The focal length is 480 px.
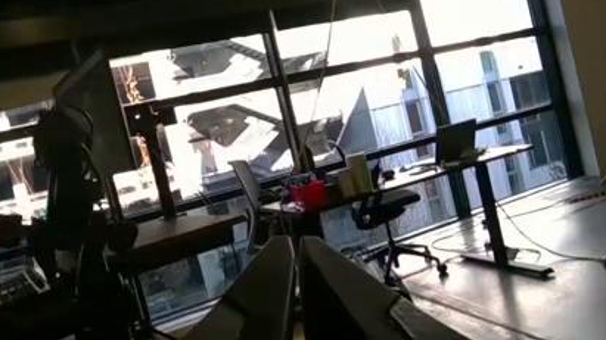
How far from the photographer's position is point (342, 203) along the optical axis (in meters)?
2.60

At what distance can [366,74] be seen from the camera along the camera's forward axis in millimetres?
4282

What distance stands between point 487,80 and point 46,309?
461.6cm

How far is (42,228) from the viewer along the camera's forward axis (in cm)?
57.8

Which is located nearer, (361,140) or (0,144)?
(0,144)

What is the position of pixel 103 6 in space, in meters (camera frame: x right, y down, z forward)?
(-1.456, -1.199, 3.358)

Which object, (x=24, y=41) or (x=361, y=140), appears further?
(x=361, y=140)

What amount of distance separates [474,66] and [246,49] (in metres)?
2.27

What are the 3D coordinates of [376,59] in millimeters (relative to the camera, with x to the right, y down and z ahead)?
(640, -977, 4309)

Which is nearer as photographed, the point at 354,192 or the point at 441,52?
the point at 354,192

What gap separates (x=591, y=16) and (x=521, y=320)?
11.723ft

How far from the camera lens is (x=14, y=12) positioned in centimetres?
313.0

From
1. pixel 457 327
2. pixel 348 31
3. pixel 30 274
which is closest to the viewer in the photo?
pixel 30 274

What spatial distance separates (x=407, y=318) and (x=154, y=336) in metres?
0.78

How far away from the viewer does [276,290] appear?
7.6 cm

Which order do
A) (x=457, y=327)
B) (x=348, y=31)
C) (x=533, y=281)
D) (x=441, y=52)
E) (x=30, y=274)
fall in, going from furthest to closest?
(x=441, y=52)
(x=348, y=31)
(x=533, y=281)
(x=457, y=327)
(x=30, y=274)

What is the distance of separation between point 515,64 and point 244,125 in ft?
9.39

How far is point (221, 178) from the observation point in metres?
3.74

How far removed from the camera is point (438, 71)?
4573 mm

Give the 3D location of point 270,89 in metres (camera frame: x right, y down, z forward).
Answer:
(-0.274, -0.666, 3.928)

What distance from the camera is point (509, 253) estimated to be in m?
3.49

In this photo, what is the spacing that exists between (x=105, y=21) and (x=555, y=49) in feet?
14.05

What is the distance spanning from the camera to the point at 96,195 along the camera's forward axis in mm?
605
